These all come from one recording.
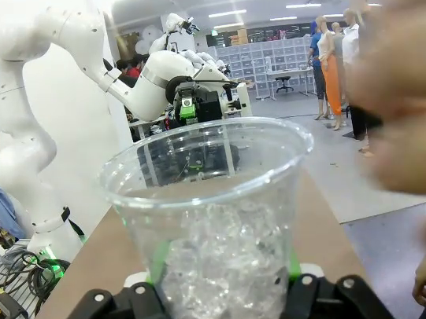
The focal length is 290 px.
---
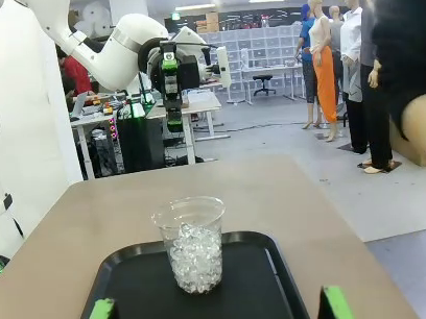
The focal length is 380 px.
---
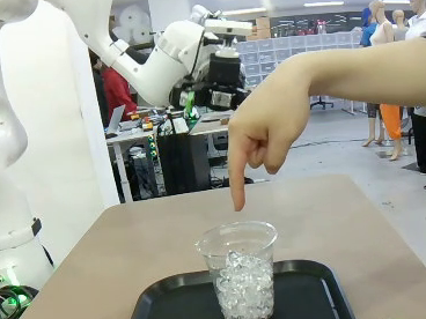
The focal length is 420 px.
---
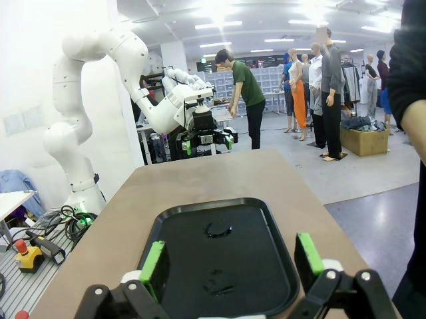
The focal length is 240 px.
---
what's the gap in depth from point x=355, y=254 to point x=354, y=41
4.97 metres
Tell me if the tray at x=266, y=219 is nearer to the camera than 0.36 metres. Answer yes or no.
no
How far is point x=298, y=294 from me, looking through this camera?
0.28 metres
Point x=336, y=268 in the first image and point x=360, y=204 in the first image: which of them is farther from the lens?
point x=360, y=204 in the first image
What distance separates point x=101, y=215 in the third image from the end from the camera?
0.74 metres
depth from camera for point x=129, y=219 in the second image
0.70 metres
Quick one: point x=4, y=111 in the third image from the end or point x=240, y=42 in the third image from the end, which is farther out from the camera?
point x=240, y=42 in the third image from the end
